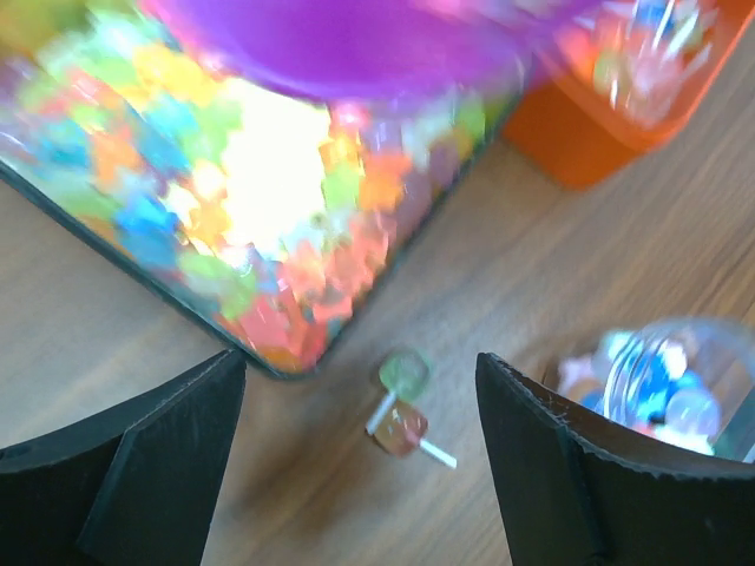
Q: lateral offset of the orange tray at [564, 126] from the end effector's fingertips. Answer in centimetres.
That's 9.3 cm to the right.
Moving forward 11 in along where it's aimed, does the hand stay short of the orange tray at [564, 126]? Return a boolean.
false
